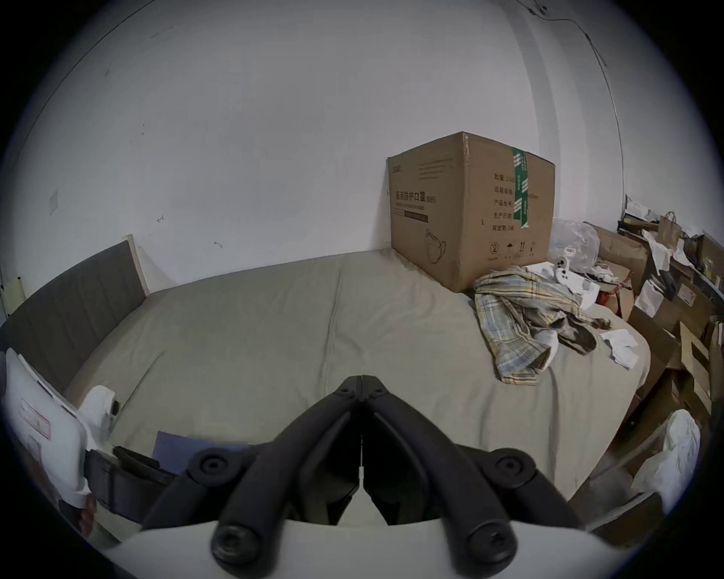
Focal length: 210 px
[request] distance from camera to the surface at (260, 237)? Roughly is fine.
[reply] Roughly 98 cm from the viewpoint.
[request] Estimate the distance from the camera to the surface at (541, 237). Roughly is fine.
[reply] Looks like 65 cm.
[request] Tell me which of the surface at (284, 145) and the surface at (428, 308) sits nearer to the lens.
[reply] The surface at (428, 308) is in front.
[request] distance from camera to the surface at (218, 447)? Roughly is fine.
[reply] Roughly 22 cm.
